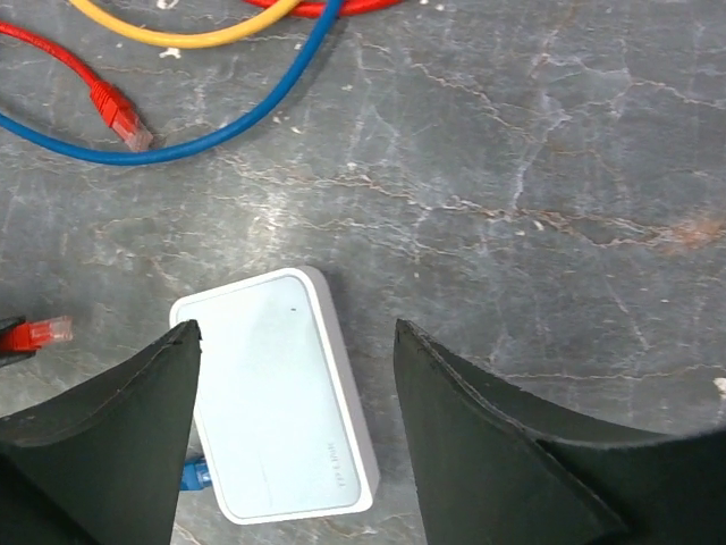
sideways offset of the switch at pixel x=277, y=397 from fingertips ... left 0.9cm
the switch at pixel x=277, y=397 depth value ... 20.5cm
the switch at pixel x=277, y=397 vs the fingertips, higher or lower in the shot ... lower
